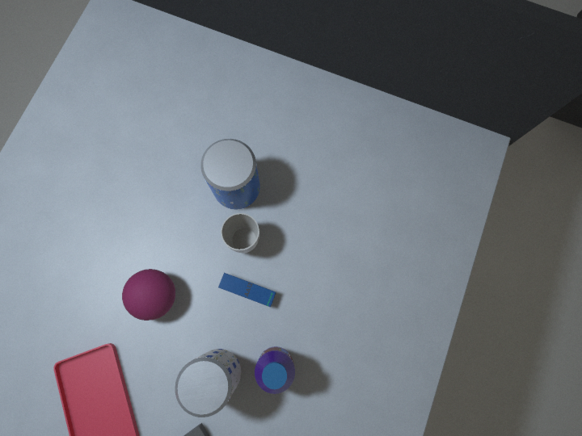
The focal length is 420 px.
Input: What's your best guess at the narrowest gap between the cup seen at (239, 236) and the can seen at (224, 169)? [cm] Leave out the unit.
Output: 2
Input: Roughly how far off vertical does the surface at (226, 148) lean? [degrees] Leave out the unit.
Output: 90
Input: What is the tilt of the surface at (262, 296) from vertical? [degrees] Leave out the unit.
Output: 90
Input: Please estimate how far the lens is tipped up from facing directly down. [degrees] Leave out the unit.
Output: 13
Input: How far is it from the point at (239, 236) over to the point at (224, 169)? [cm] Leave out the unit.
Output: 13
